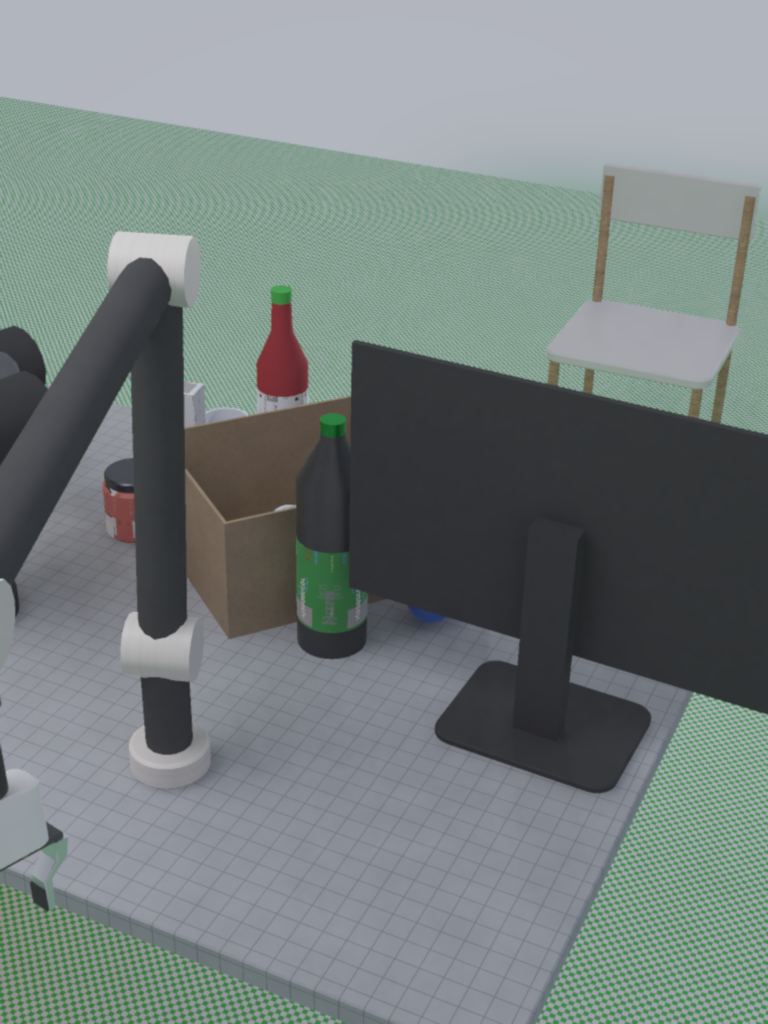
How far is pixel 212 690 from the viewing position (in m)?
1.74

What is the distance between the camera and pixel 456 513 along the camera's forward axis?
1605 mm

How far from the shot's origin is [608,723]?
1682 millimetres

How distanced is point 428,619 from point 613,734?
11.75 inches

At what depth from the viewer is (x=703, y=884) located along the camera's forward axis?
2766mm

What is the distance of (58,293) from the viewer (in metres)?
5.25

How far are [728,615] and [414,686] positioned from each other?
419 millimetres

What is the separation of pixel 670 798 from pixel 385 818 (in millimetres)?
1563

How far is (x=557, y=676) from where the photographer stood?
1608mm

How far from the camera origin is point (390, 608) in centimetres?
189.4

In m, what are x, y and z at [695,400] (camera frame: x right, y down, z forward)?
(0.792, -0.284, 3.678)

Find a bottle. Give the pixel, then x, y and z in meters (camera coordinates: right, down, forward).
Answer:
(327, 550), at (-0.067, 0.046, 1.715)

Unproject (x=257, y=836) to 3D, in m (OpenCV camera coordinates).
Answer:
(-0.133, 0.342, 1.522)

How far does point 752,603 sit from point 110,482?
2.990ft

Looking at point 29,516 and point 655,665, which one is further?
point 655,665

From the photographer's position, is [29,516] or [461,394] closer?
[29,516]

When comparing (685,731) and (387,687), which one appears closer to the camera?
(387,687)

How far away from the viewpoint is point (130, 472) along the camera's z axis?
6.559 feet
